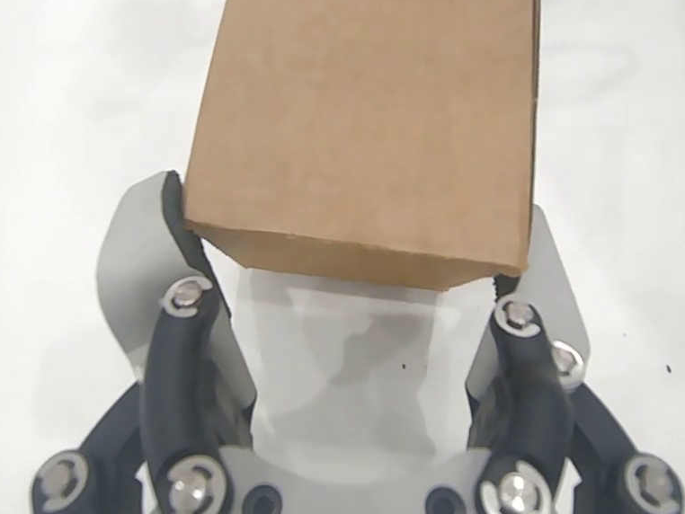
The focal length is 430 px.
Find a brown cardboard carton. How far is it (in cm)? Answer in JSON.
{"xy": [366, 129], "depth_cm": 10.3}
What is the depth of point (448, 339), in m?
0.16
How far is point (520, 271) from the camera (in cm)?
9.3
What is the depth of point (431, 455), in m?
0.15
